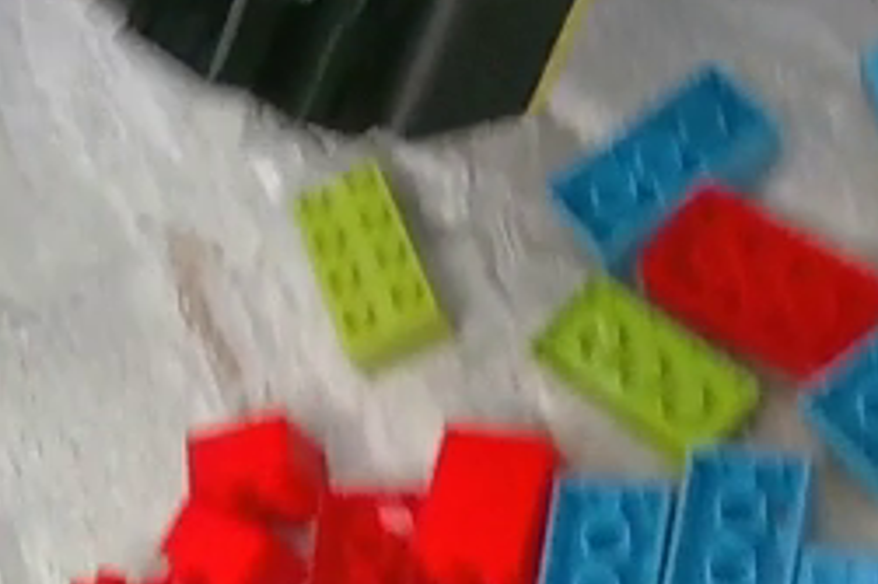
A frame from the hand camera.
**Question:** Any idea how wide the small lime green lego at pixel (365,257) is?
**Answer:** Around 0.033 m, I'd say.

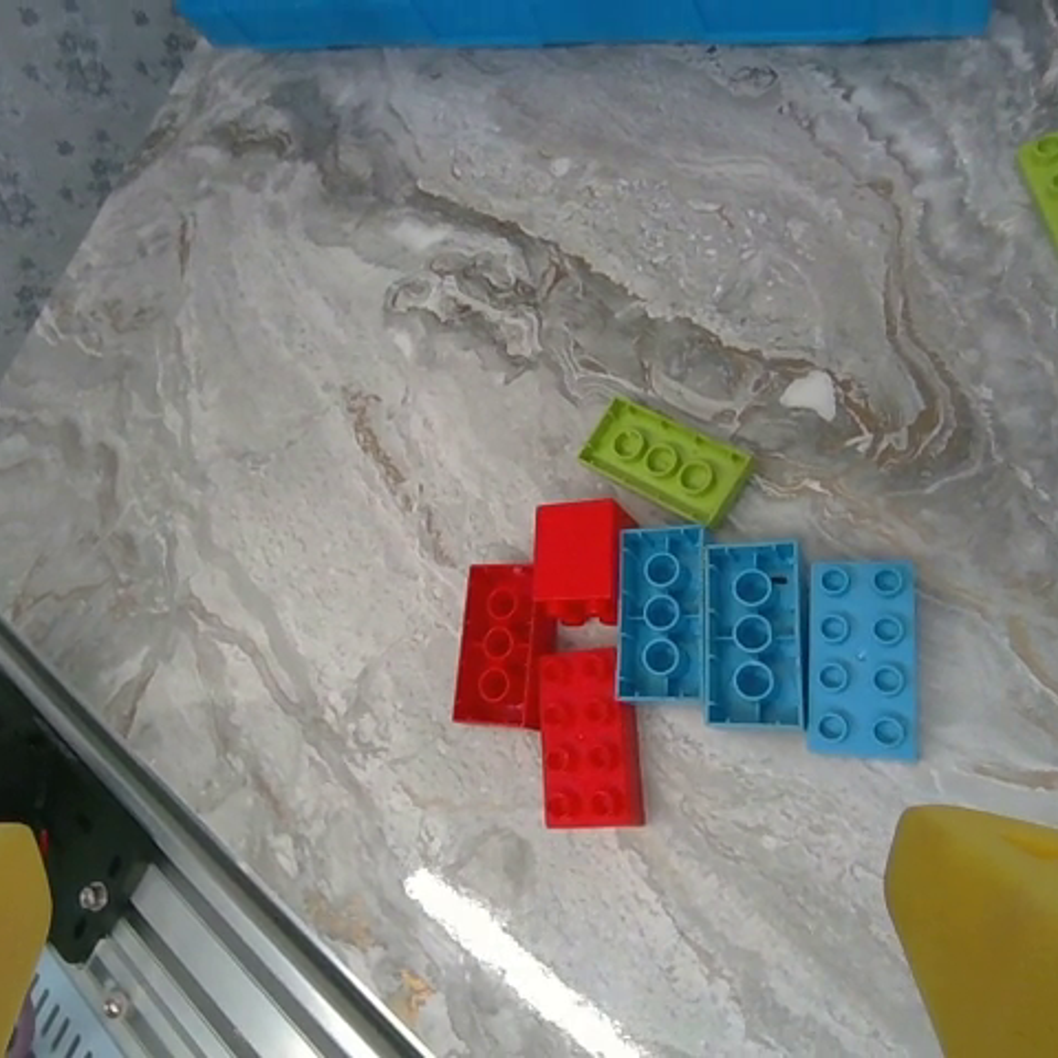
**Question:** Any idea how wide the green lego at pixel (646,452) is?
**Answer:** Around 0.030 m, I'd say.

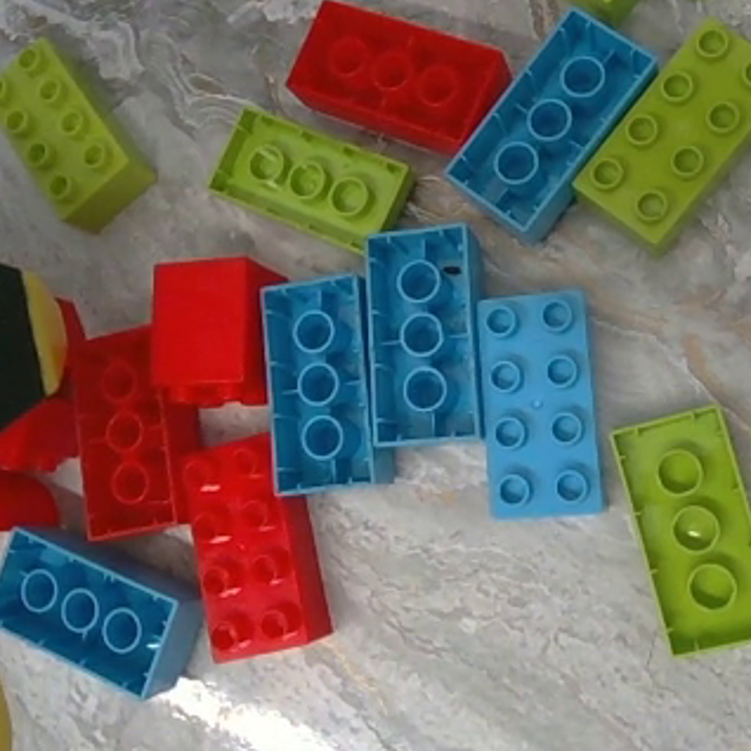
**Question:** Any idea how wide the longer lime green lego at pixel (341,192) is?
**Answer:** Around 0.032 m, I'd say.

